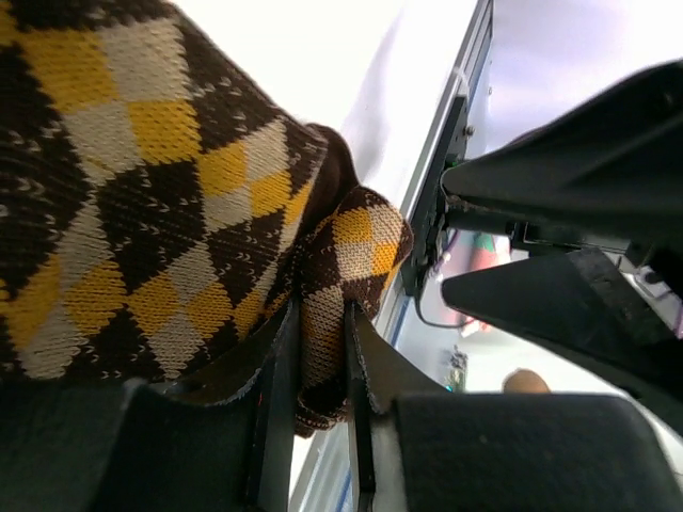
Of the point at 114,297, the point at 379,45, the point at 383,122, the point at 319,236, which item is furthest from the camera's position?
the point at 383,122

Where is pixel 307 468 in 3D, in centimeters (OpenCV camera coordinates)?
(-1.7, 11.3, 22.3)

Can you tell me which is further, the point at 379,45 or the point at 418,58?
the point at 418,58

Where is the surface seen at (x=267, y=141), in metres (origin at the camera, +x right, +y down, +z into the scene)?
(-0.017, -0.028, 0.100)

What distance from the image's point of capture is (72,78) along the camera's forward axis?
0.215ft

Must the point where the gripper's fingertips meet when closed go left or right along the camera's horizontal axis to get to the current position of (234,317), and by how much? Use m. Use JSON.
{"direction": "left", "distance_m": 0.023}

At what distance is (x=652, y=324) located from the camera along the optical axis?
162mm

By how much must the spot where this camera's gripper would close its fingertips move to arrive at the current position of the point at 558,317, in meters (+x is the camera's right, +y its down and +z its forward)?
(0.096, 0.006, 0.021)

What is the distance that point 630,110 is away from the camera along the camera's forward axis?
133 mm

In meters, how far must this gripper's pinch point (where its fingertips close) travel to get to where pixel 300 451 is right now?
0.102

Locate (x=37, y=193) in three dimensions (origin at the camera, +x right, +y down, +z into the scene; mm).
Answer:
(-48, -10, 66)

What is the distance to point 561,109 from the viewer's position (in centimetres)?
58.3

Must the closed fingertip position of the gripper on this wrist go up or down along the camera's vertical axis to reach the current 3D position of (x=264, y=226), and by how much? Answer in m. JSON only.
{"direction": "up", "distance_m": 0.026}

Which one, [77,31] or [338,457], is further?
[338,457]

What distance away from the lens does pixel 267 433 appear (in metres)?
0.070

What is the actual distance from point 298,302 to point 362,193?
45 mm

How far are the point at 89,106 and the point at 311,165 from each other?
5.6 cm

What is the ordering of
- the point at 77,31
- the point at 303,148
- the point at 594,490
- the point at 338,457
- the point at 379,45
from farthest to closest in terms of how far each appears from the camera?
the point at 338,457
the point at 379,45
the point at 303,148
the point at 77,31
the point at 594,490

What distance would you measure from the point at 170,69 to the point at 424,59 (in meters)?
0.257

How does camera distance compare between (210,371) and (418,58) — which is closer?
(210,371)

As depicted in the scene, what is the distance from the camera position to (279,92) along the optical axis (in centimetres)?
14.1

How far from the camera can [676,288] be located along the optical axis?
0.559ft

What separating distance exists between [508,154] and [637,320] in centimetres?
8.9

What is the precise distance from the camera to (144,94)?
74 mm

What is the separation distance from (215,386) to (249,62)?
0.097m

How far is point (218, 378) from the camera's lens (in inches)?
3.10
